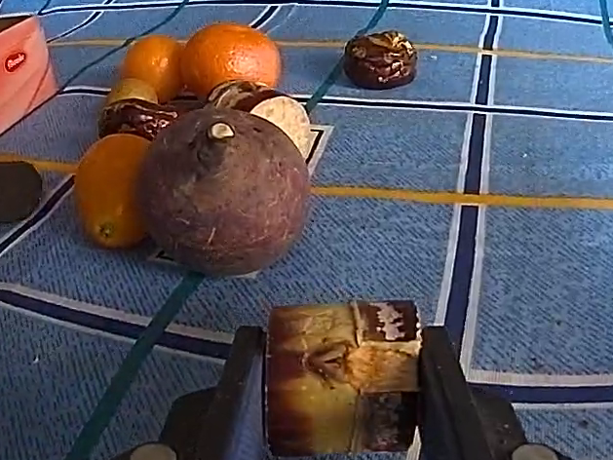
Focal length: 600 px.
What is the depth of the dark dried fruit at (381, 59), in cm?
29.6
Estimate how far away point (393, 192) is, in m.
0.209
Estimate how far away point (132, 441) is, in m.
0.124
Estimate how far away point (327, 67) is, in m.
0.318
